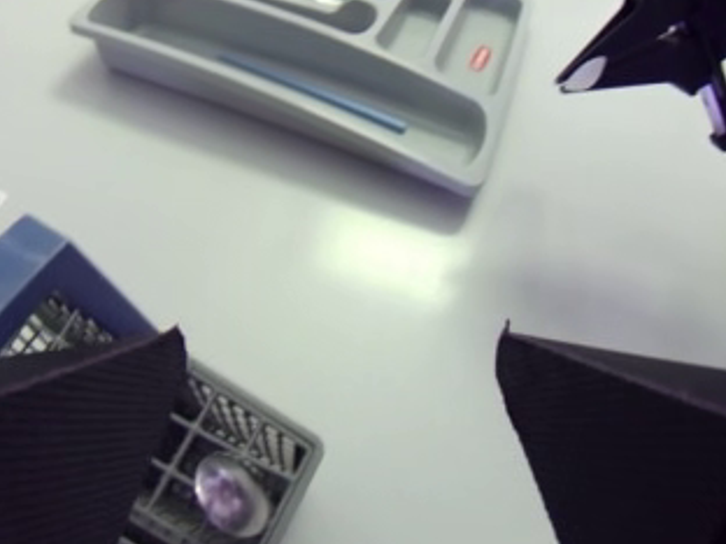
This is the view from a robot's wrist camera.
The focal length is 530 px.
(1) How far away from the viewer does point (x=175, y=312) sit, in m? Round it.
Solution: Approximately 0.31 meters.
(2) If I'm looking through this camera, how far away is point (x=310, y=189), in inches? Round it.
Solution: 14 inches.
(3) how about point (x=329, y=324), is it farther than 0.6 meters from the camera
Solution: No.
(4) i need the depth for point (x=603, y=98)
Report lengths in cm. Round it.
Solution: Looks like 46 centimeters.
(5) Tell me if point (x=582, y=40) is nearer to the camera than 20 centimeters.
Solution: No.
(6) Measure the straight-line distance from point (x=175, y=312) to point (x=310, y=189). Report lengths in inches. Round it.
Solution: Straight line: 5 inches.
